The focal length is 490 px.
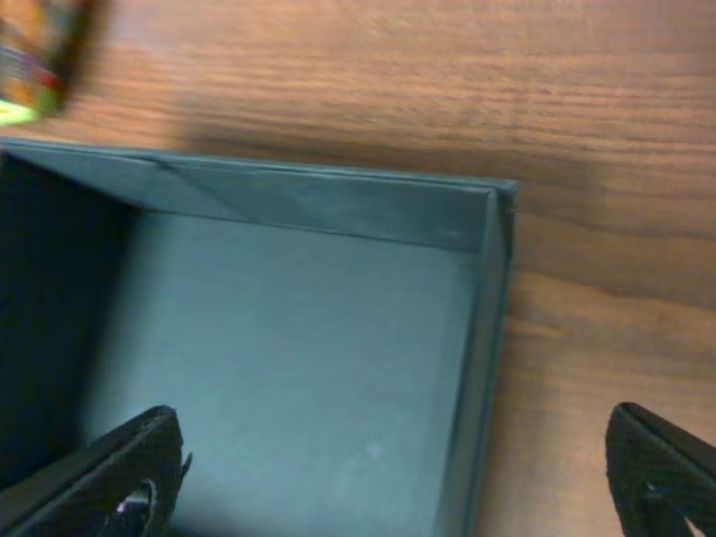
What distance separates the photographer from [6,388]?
211mm

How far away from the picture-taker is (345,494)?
20.1 cm

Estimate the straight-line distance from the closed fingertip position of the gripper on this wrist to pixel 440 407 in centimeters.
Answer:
10.9

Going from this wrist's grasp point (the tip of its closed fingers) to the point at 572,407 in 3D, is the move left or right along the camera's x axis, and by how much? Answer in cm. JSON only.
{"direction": "right", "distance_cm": 7.8}

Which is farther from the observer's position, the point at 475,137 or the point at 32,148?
the point at 475,137

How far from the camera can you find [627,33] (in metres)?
0.208

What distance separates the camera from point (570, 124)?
20.8 centimetres

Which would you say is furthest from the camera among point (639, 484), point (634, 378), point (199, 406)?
point (199, 406)

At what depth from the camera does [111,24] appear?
0.303 metres

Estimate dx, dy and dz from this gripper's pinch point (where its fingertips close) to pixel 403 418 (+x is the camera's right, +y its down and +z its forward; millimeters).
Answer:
(14, 28, 106)

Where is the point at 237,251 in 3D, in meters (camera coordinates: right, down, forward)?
(-0.059, -0.008, 0.242)

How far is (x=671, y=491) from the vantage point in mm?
72

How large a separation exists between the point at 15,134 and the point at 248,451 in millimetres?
245

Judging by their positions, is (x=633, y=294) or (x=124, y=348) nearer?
(x=633, y=294)

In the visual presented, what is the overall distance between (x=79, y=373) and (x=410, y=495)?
0.552 feet

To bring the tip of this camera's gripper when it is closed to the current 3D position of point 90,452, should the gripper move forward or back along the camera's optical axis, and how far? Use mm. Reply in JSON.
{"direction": "back", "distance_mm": 20}

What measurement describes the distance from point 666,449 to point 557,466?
0.122 m

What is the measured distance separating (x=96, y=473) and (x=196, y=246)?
18.8 cm

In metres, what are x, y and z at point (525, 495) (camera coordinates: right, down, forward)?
(0.065, 0.088, 0.183)

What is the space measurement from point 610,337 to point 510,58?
134 mm

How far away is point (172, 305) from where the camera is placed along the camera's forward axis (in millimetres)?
245

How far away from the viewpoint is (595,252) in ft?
0.634

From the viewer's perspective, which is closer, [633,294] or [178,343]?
[633,294]

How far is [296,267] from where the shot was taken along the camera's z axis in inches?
9.07

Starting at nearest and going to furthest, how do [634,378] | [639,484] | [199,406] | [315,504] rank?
[639,484], [634,378], [315,504], [199,406]

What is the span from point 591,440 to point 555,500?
1.04 inches

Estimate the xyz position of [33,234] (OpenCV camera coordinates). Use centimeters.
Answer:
(-13.7, -1.4, 21.2)
